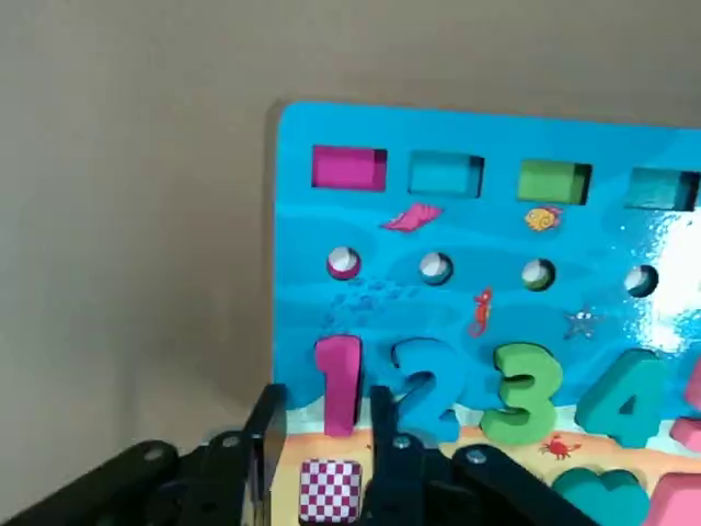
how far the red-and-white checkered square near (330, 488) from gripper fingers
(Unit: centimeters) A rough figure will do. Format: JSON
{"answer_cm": 4}

